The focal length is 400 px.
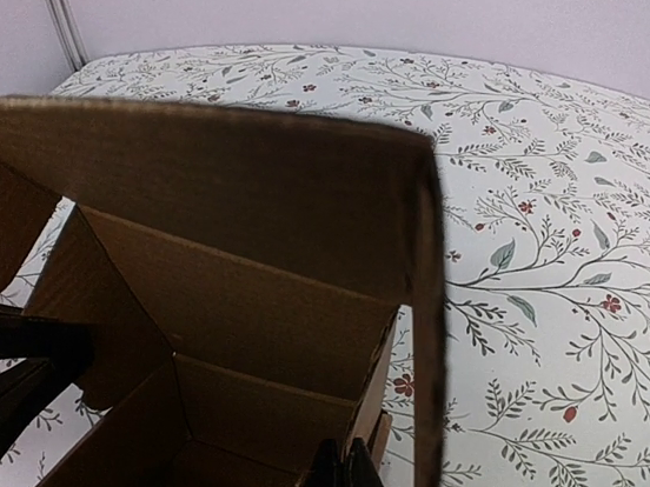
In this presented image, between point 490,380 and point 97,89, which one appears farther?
point 97,89

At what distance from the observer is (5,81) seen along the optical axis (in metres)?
0.52

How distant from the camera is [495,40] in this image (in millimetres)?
468

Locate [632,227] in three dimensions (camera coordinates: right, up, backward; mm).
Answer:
(266, 15, -277)

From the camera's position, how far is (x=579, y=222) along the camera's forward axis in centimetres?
28.5

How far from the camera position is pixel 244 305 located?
12.4cm

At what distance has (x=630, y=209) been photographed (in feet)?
0.95

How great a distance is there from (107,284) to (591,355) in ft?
0.88

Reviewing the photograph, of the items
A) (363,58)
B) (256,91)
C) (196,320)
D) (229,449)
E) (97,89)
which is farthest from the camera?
(97,89)

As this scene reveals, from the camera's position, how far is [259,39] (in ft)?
1.87

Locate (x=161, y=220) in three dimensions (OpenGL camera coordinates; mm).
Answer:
(-42, 6, -97)

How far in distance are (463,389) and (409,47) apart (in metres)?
0.48

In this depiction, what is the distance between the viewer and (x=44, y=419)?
0.21m

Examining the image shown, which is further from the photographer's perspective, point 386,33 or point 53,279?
point 386,33

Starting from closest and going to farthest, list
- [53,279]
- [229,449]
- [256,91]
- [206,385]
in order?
[53,279]
[206,385]
[229,449]
[256,91]

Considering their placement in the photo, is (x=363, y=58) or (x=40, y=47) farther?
(x=40, y=47)

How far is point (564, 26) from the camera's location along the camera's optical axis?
0.42 metres

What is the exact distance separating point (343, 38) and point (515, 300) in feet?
1.50

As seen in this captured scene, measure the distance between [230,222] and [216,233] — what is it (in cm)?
1.3

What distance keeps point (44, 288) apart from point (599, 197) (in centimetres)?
39.6

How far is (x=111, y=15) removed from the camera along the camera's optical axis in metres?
0.58

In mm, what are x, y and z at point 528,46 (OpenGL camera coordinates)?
(277, 272, -456)

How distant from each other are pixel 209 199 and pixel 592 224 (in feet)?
1.06
